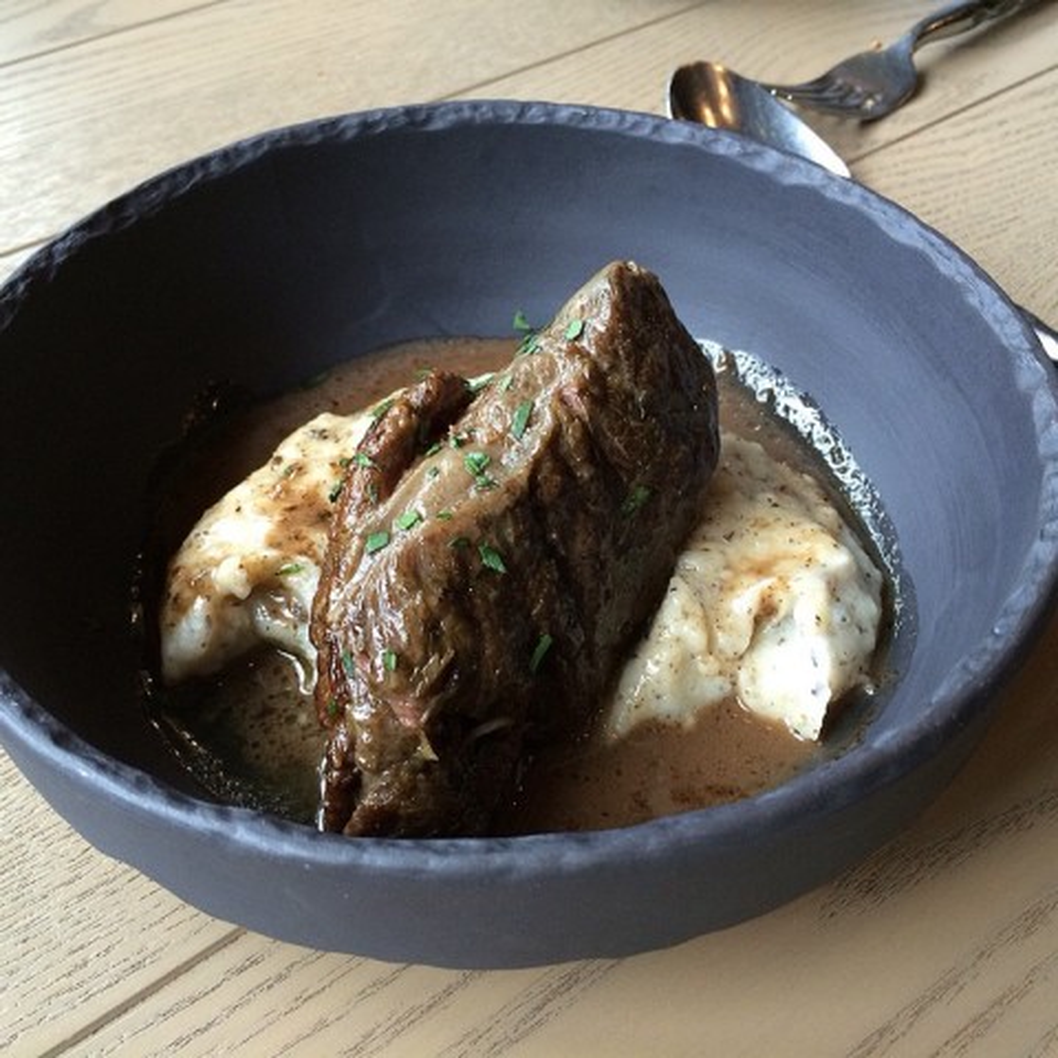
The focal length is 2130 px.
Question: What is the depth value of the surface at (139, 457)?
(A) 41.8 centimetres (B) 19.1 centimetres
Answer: A

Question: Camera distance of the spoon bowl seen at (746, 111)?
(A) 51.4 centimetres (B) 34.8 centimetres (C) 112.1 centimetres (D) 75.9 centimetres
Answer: A

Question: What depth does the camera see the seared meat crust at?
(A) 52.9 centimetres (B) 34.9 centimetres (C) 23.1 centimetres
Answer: B

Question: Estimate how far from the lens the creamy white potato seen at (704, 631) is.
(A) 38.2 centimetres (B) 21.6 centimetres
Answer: A

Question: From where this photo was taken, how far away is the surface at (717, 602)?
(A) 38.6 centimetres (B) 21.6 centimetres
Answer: A

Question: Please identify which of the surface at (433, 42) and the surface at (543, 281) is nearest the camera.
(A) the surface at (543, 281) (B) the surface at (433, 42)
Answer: A

